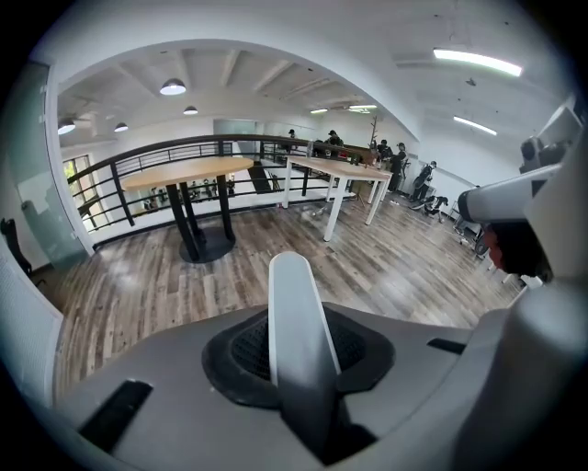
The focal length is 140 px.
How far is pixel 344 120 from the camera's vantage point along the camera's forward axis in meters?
5.104

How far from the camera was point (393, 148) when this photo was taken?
4.301 meters

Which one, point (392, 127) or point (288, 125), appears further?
point (288, 125)

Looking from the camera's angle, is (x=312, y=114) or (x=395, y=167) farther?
(x=312, y=114)

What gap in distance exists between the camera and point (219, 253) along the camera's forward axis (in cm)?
114.6

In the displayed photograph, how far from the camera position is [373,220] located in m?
2.114

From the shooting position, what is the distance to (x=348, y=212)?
7.250 ft

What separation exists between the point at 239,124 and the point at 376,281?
788.9 centimetres

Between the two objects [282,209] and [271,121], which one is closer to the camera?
[282,209]

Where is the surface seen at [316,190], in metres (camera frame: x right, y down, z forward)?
(0.423, -0.866, 2.607)

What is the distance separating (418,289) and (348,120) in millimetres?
7034

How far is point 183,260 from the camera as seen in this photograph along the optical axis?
1.017 m

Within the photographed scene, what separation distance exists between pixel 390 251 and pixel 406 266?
0.854 ft

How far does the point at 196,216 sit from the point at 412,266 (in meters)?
2.666

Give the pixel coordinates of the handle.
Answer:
(296, 331)

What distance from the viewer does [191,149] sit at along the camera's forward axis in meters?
4.561

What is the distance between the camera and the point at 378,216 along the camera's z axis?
229.7 cm

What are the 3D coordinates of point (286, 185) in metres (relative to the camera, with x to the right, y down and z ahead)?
(-0.118, -0.693, 1.851)
